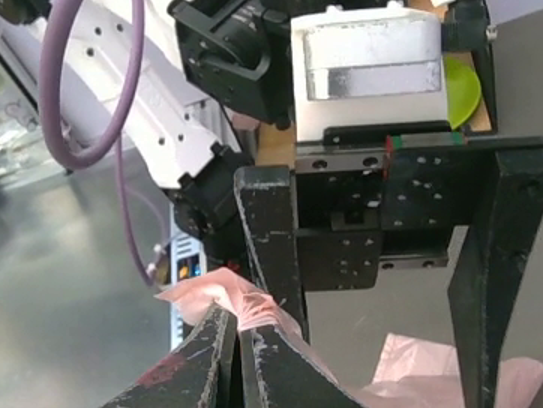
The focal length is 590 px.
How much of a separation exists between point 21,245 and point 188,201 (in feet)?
1.228

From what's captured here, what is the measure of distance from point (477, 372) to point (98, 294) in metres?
0.560

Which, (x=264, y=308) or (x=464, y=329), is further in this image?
(x=464, y=329)

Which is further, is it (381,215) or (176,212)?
(176,212)

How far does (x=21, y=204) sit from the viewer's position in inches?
34.98

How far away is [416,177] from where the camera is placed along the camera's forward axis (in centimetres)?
23.3

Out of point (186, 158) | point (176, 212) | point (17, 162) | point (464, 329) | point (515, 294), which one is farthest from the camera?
point (17, 162)

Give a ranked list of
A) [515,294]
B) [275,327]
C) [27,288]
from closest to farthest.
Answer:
[275,327] → [515,294] → [27,288]

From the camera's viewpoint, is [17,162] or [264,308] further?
[17,162]

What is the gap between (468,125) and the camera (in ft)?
2.258

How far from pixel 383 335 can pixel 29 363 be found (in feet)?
1.353

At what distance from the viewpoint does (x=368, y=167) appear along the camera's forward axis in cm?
23.5

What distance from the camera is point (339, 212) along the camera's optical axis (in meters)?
0.260

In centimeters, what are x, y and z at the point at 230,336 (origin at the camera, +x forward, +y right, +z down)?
(11.0, -0.8, 2.5)

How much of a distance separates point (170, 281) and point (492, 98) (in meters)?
0.436

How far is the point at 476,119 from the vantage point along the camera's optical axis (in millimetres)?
688

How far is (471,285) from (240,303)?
15.2 cm

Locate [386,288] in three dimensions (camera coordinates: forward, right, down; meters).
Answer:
(0.601, 0.117, 0.087)

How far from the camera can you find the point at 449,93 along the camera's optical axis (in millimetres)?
714

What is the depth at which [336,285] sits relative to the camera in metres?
0.293

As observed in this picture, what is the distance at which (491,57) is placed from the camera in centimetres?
71.2

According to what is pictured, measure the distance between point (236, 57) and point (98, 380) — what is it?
447 mm

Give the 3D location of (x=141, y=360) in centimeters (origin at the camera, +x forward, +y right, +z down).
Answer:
(63.2, -14.2, 17.1)
